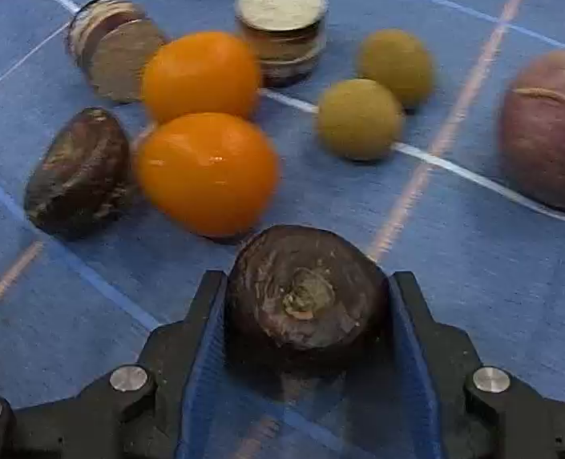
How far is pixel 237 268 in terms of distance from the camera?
116 mm

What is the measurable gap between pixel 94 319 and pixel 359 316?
0.073 m

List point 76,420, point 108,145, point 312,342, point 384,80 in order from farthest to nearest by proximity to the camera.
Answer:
1. point 384,80
2. point 108,145
3. point 312,342
4. point 76,420

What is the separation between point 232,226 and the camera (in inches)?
5.18

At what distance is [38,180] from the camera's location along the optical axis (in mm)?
132

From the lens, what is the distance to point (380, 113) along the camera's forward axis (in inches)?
5.59

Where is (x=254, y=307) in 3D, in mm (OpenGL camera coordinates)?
(-6, -17, -109)

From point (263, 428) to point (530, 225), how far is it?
0.097 m

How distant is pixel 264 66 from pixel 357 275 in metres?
0.092

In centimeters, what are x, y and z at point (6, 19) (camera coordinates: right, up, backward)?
(-15.1, 10.7, -21.7)

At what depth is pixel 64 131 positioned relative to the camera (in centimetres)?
14.2

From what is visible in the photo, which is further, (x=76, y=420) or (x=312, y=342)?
(x=312, y=342)

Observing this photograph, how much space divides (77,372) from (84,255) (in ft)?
0.121

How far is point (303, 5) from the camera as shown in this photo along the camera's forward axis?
0.160 metres

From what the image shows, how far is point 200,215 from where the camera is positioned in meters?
0.129

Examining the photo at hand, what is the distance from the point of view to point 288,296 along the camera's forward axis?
109 mm

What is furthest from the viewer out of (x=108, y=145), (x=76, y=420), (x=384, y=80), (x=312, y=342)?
(x=384, y=80)

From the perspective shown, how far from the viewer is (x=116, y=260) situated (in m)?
0.140

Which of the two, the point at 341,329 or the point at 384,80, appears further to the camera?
the point at 384,80

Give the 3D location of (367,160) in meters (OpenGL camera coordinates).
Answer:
(0.027, 0.022, -0.154)

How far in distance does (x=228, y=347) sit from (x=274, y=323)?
0.023m

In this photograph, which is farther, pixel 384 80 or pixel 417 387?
pixel 384 80

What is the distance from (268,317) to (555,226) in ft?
0.307
